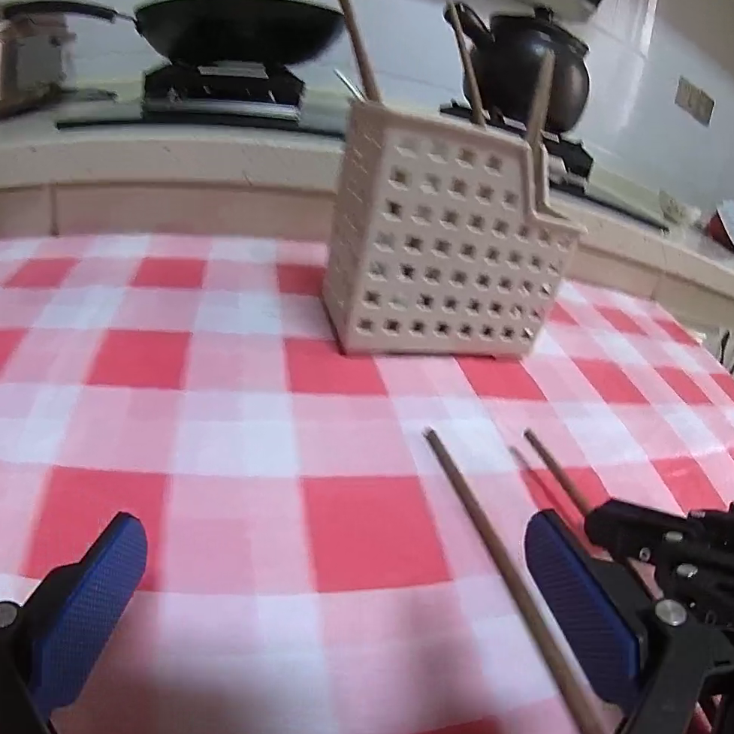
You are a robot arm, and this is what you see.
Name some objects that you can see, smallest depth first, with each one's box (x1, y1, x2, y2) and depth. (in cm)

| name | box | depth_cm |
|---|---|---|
| beige plastic utensil holder | [322, 101, 583, 357] | 24.3 |
| wooden chopstick | [526, 50, 555, 156] | 27.3 |
| gas stove | [143, 62, 304, 120] | 50.1 |
| black kettle | [455, 2, 589, 134] | 51.8 |
| gas stove | [439, 101, 594, 186] | 60.4 |

